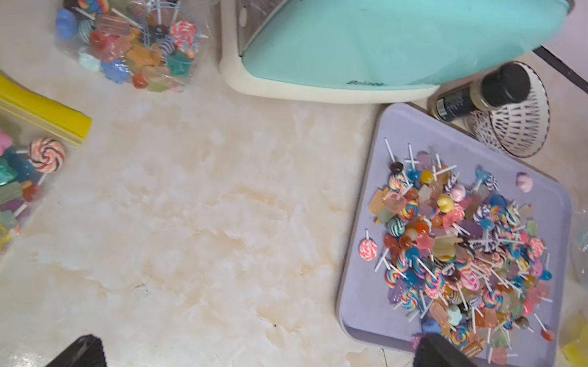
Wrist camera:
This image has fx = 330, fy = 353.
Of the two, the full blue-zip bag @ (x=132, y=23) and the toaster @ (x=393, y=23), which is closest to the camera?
That would be the toaster.
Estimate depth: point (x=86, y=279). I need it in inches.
Close to 10.8in.
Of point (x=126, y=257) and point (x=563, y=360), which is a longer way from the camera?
Point (x=563, y=360) is further away.
